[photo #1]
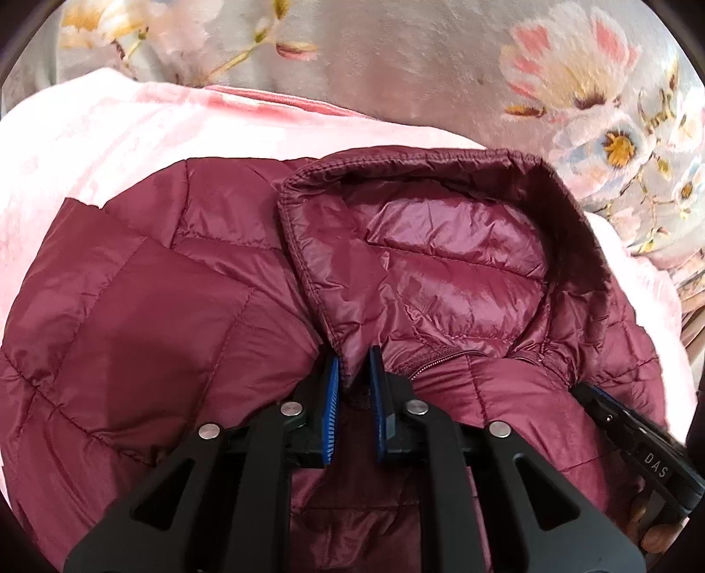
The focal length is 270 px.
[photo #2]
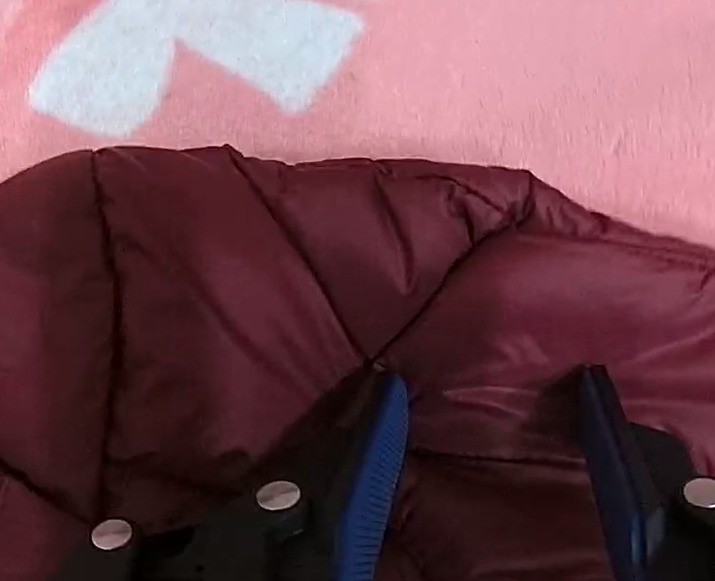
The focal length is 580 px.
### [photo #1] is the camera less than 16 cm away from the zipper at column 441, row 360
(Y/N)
Y

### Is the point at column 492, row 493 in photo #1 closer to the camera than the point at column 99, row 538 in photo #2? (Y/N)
Y

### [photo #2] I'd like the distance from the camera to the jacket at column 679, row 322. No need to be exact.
11 cm

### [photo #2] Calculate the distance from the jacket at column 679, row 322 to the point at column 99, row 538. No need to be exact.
12 cm

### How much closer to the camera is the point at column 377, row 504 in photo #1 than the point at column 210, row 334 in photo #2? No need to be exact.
4 cm

